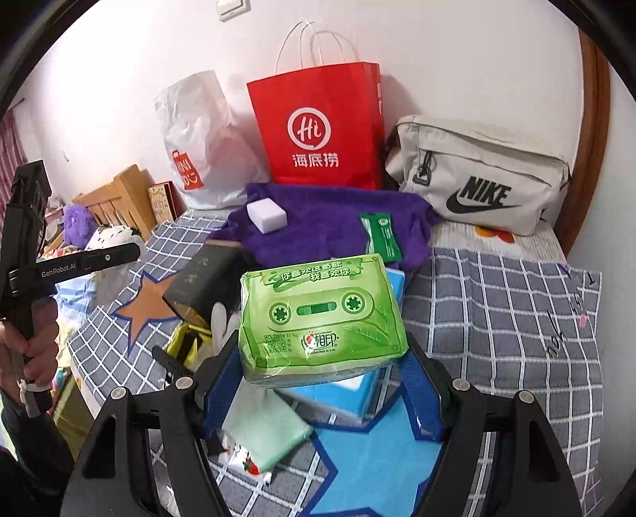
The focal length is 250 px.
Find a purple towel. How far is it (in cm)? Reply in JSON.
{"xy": [323, 228], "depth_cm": 41.7}
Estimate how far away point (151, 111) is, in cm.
55.3
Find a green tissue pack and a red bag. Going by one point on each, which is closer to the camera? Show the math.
Green tissue pack: pixel (317, 322), depth ≈ 10.2 cm
Red bag: pixel (318, 117), depth ≈ 36.8 cm
Depths: 10.2 < 36.8
Closer to the camera: green tissue pack
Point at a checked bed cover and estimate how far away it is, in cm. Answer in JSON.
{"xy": [495, 313], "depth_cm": 25.9}
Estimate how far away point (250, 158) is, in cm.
48.0
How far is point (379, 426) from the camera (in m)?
0.197
